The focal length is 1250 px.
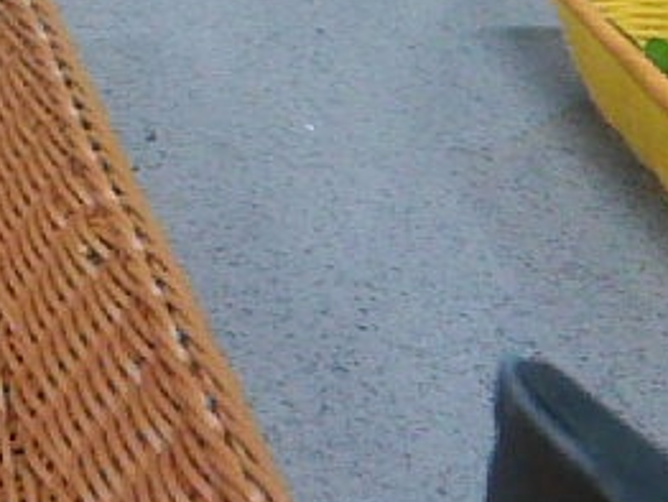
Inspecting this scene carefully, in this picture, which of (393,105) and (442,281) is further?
(393,105)

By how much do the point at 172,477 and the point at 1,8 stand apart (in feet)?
0.676

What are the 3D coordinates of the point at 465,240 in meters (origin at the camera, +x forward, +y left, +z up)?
(0.485, -0.050, 0.004)

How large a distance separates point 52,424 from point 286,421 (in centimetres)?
8.2

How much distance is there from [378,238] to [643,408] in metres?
0.110

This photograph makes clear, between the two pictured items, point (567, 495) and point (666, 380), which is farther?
point (666, 380)

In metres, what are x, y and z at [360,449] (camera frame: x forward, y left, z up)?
(0.388, -0.008, -0.060)

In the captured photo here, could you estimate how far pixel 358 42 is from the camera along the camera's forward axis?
1.930ft

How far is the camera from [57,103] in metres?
0.382

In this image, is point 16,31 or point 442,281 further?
point 442,281

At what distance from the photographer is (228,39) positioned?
1.846 ft

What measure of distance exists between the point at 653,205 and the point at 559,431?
44.7 centimetres

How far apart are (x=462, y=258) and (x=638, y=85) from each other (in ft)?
0.349

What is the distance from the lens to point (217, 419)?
292 millimetres

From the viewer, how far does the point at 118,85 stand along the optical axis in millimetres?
511

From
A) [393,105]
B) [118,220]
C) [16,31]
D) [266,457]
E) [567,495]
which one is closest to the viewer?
[567,495]

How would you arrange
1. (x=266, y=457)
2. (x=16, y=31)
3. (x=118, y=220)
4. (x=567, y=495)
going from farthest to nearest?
1. (x=16, y=31)
2. (x=118, y=220)
3. (x=266, y=457)
4. (x=567, y=495)

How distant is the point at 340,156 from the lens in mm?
510

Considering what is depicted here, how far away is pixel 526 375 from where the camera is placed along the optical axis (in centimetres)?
11.3

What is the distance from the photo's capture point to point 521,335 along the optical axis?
0.449m

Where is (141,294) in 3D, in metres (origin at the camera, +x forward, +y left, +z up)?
(0.319, 0.049, -0.011)

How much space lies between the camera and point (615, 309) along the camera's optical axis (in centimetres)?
47.2

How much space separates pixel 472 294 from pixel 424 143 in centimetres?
9.3
